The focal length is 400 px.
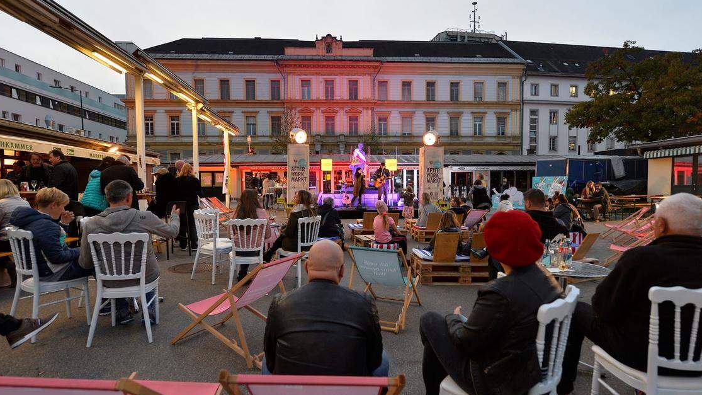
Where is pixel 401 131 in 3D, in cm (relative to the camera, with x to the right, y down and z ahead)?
(467, -607, 3647)

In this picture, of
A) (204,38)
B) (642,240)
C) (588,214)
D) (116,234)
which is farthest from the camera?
(204,38)

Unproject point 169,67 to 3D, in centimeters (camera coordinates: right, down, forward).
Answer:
(-1547, -1106, 3397)

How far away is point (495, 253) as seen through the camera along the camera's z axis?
194cm

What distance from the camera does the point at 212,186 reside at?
30206mm

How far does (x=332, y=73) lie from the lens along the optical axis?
115 feet

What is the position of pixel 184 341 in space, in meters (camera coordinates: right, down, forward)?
(-1.53, 1.32, 3.63)

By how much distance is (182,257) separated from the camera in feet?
24.8

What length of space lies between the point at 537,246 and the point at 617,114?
26.9 meters

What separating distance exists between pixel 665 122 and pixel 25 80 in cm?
4713

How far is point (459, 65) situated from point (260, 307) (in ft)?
120

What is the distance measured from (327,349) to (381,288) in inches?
159

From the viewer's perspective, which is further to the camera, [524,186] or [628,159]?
[524,186]

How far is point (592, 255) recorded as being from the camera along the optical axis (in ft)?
26.0

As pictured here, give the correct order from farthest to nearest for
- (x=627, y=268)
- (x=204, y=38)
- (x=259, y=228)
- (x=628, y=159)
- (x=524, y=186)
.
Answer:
(x=204, y=38) → (x=524, y=186) → (x=628, y=159) → (x=259, y=228) → (x=627, y=268)

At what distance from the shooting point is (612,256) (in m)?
6.91

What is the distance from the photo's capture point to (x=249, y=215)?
564cm

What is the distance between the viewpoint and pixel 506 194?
11859 millimetres

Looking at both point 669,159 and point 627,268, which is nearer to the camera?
point 627,268

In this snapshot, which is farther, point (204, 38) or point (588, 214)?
point (204, 38)

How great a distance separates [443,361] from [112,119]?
58790 millimetres

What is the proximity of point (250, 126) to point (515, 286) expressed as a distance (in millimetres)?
36014

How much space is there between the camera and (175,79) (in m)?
9.37
